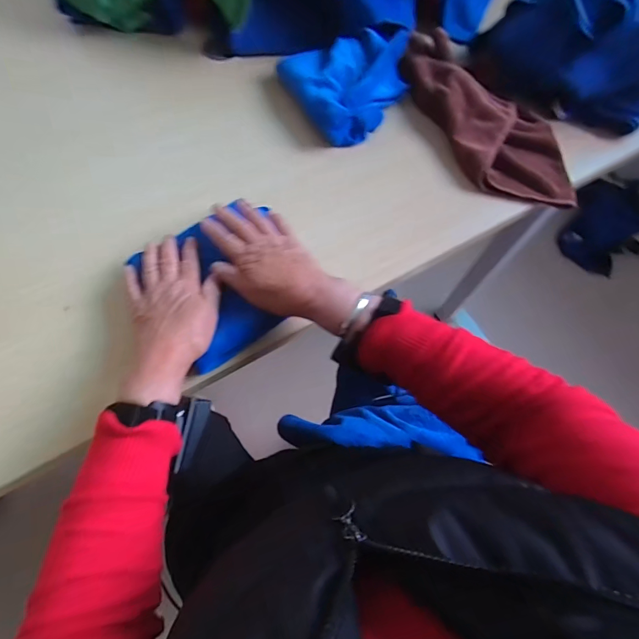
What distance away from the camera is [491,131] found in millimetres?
532

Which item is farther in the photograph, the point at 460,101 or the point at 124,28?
the point at 124,28

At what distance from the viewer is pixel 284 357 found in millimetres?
762

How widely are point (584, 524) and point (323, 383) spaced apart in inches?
23.30

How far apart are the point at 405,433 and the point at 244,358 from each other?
232 mm

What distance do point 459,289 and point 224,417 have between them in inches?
31.42

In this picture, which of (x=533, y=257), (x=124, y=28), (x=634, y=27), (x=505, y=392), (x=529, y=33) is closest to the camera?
(x=505, y=392)

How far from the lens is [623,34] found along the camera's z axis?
51.8 centimetres

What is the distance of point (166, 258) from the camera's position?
420 mm

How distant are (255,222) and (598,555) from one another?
1.266 ft

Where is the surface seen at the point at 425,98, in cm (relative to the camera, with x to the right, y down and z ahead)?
(16.6, -34.6, 58.1)

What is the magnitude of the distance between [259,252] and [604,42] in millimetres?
588

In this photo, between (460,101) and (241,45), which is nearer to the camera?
(460,101)

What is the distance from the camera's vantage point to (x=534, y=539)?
0.17 m

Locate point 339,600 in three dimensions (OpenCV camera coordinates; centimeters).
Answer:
(0.9, 12.3, 16.2)

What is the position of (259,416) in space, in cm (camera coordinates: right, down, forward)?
(-12.1, 19.7, 75.5)

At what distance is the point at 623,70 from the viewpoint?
533mm

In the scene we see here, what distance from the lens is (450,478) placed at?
22.4 cm

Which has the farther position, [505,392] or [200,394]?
[200,394]

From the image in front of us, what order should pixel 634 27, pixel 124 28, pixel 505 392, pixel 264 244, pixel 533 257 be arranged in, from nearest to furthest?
pixel 505 392 → pixel 264 244 → pixel 634 27 → pixel 124 28 → pixel 533 257

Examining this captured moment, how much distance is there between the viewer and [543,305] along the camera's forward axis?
4.186ft

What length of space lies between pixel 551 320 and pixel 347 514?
132.5 cm

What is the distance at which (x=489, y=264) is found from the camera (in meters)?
1.03
